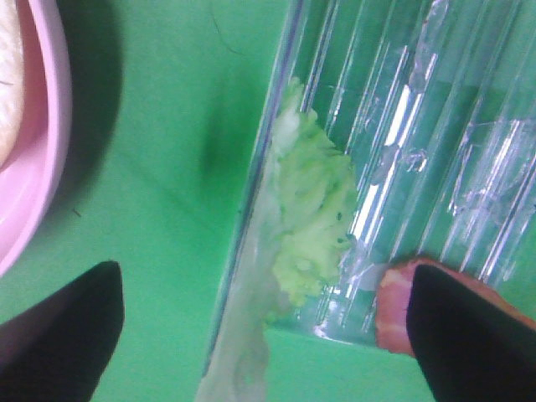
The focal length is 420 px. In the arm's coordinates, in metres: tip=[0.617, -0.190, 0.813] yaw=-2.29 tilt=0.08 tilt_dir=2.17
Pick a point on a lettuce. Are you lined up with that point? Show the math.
Lettuce: at (310, 218)
Where the gripper would land: (268, 191)
Error right in the picture ≈ 0.017 m
Error up in the picture ≈ -0.006 m
Picture right, in the arm's axes = (cos(yaw), sin(yaw)) = (cos(-2.29), sin(-2.29)) = (-0.659, -0.752)
Picture up, in the arm's axes = (-sin(yaw), cos(yaw)) = (0.752, -0.659)
Move = error right · picture right + error up · picture up = 0.017 · (-0.659, -0.752) + (-0.006) · (0.752, -0.659) = (-0.016, -0.009) m
New position = tip + move = (0.617, -0.190) + (-0.016, -0.009) = (0.601, -0.199) m
Length of the move = √((-0.016)² + (-0.009)²) = 0.018 m
Lined up (within 0.02 m)? 0.018 < 0.02, so yes
